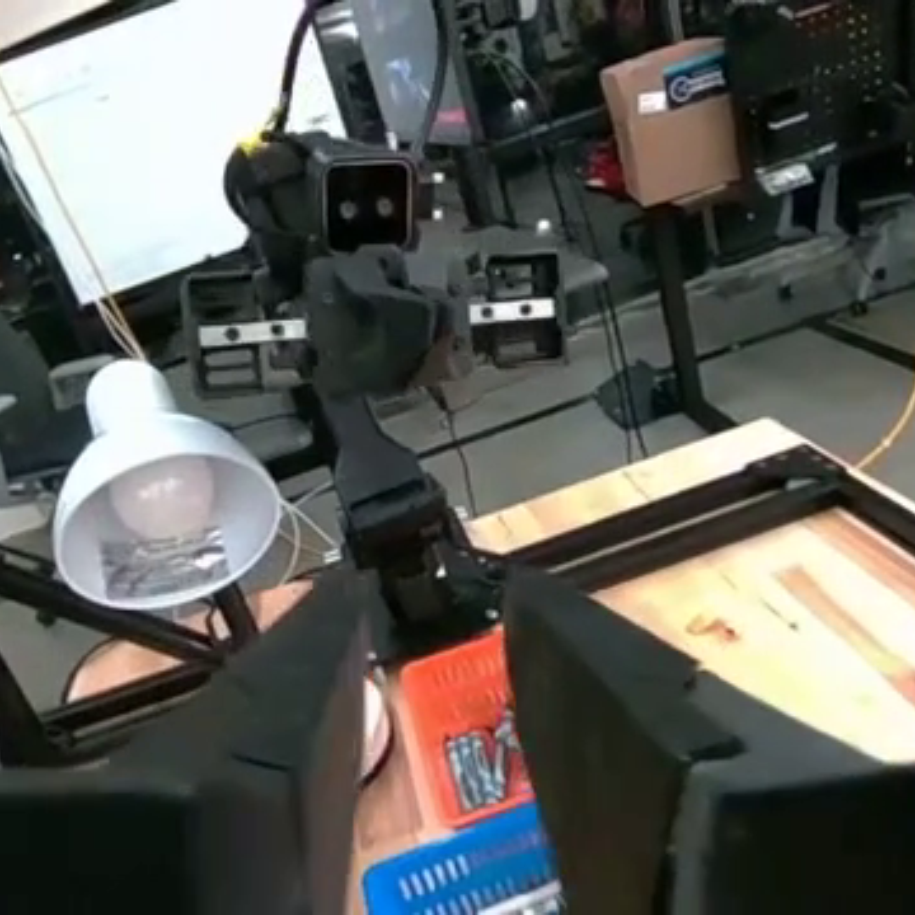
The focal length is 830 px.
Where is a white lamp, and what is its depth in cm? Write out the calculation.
Pixel: (169, 496)
Opposite edges: (71, 587), (214, 426)
Size in the image = sqrt((214 - 71)**2 + (587 - 426)**2) = 215 px
True size ~ 13.0 cm
Depth = focal length * true size / size in the image = 830 * 13.0 / 215 = 50.2 cm
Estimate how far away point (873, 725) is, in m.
0.50
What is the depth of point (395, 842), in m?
0.53
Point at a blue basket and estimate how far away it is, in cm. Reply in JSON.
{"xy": [486, 865], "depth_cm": 44.8}
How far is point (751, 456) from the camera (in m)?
0.80
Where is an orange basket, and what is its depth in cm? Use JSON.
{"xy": [458, 687], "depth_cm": 59.2}
